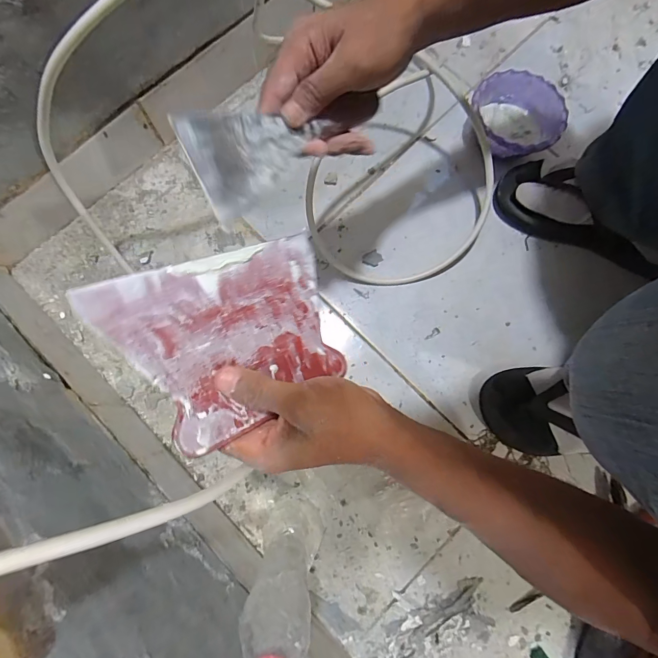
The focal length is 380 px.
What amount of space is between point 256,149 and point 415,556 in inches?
18.73

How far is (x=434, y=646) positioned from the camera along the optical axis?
44.5 cm

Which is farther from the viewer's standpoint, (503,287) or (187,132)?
(503,287)

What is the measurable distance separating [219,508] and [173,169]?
1.571 ft

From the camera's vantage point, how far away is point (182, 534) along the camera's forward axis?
361 millimetres

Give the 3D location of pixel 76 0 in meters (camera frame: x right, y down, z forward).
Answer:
(-0.243, -0.317, 0.368)

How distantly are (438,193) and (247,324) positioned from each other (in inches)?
16.10

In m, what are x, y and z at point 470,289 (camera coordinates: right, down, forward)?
(0.197, -0.056, 0.531)

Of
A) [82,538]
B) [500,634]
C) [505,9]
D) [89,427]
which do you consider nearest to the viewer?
[82,538]

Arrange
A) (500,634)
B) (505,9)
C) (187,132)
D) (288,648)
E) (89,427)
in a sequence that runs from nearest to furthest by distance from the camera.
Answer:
(187,132), (288,648), (505,9), (89,427), (500,634)

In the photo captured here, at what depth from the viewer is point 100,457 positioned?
349 mm

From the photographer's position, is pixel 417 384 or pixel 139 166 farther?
pixel 139 166

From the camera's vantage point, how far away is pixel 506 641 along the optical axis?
0.449 m

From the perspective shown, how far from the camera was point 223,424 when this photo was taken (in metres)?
0.247

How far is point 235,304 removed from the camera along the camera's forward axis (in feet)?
0.901

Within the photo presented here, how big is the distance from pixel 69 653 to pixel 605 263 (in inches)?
25.95

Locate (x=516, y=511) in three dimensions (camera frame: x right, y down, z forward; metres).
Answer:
(0.130, 0.126, 0.264)

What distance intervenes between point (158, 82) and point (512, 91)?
483 mm

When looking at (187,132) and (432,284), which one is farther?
(432,284)

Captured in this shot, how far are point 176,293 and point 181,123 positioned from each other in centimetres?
10.7

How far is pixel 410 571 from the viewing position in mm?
463

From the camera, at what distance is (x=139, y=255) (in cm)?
54.2

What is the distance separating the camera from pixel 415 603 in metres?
0.454
